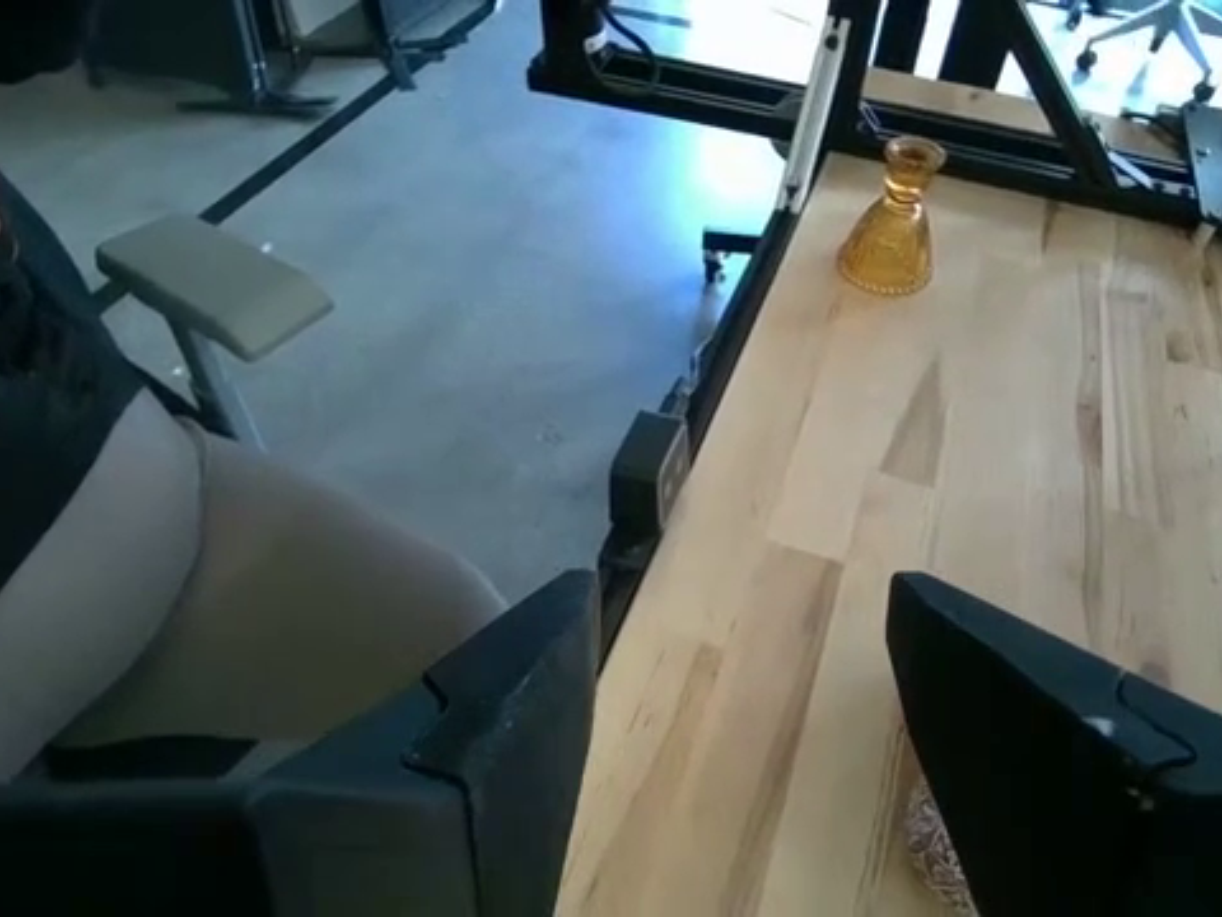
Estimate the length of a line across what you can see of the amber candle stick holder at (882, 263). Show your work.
Real size ≈ 10.6 cm
Opposite edges: (880, 294), (901, 135)
Size in pixels = √((901 - 880)² + (294 - 135)²) = 160 px
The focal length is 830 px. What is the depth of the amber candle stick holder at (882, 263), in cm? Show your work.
Distance from the camera = focal length × real size / size in pixels = 830 × 10.6 / 160 = 55.0 cm
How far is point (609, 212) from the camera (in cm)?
224.3
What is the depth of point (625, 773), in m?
0.352
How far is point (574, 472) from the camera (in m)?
1.627
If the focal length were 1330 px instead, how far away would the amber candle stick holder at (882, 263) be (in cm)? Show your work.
Distance from the camera = focal length × real size / size in pixels = 1330 × 10.6 / 160 = 88.1 cm
